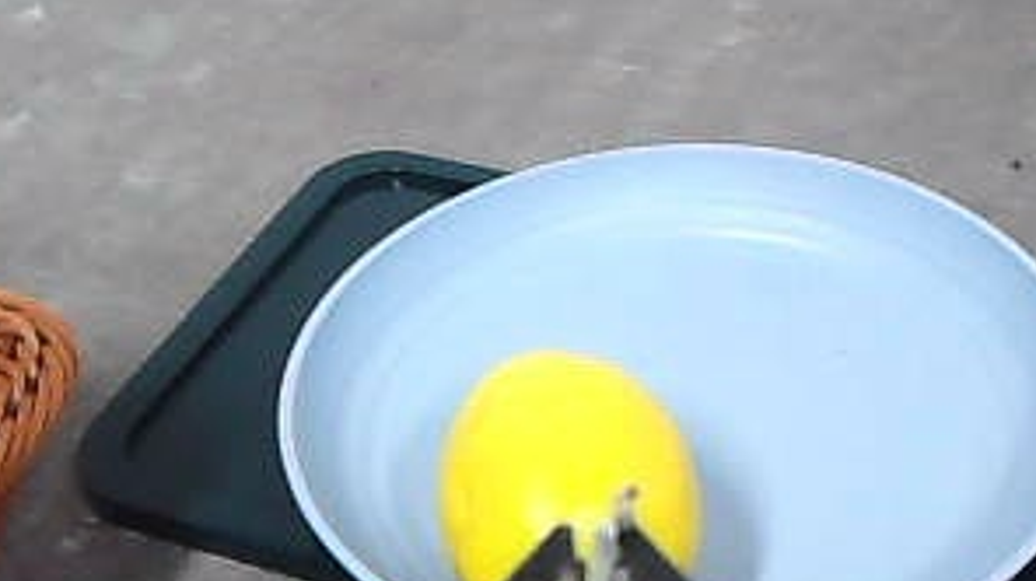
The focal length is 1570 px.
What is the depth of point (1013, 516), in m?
0.356
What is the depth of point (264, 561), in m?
0.390
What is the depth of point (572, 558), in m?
0.120
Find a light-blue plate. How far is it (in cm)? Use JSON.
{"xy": [873, 372], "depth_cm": 41.3}
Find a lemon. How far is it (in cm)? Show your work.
Position in the image: (554, 442)
Endpoints: (440, 488), (688, 445)
Size in pixels = sqrt((688 - 440)^2 + (488 - 445)^2) = 252 px
Real size ≈ 5.5 cm
Depth = focal length * real size / size in pixels = 1570 * 5.5 / 252 = 34.3 cm
